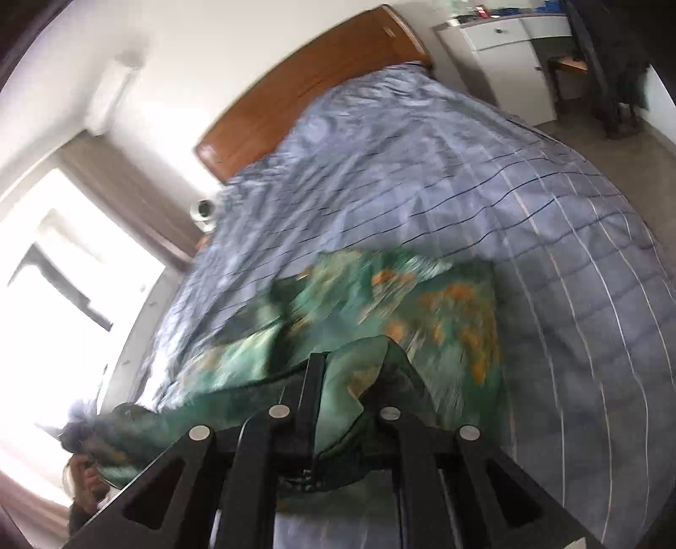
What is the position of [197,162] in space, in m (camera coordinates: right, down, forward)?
(-1.197, -1.140, 1.849)

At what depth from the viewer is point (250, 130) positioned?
5.026 feet

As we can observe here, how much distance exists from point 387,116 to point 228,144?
132.3 cm

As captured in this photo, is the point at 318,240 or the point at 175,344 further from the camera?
the point at 175,344

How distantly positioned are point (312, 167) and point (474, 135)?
761 mm

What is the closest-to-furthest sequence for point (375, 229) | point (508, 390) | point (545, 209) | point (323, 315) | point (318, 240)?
point (508, 390) < point (545, 209) < point (323, 315) < point (375, 229) < point (318, 240)

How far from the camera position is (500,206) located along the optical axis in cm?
28.2

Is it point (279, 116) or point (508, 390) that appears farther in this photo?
point (279, 116)

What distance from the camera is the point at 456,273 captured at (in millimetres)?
260

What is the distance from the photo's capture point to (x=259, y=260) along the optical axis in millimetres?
690

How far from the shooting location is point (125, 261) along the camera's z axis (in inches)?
81.44

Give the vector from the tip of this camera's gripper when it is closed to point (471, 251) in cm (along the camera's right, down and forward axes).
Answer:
(17.1, -8.8, 15.8)

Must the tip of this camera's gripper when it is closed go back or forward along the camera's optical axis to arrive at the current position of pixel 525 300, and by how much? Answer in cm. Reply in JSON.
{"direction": "forward", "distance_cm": 8.1}

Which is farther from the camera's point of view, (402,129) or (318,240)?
(402,129)

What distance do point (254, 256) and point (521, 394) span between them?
0.700 metres

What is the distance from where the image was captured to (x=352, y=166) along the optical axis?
0.725 metres

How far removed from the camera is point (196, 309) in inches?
32.01

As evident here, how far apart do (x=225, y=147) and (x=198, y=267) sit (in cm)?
111.6

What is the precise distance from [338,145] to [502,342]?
107.8cm

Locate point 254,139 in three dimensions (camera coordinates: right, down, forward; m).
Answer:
(-0.570, -1.105, 1.576)

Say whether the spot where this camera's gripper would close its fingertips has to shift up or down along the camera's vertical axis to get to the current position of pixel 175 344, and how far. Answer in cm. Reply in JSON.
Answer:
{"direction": "down", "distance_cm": 14.2}

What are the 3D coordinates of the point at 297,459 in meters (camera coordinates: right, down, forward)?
(-0.010, 0.048, 0.063)

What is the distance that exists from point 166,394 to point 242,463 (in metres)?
0.760

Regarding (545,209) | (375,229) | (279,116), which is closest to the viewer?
(545,209)

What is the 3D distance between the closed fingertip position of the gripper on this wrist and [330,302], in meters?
0.245

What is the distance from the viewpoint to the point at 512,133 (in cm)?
34.9

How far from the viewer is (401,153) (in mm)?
590
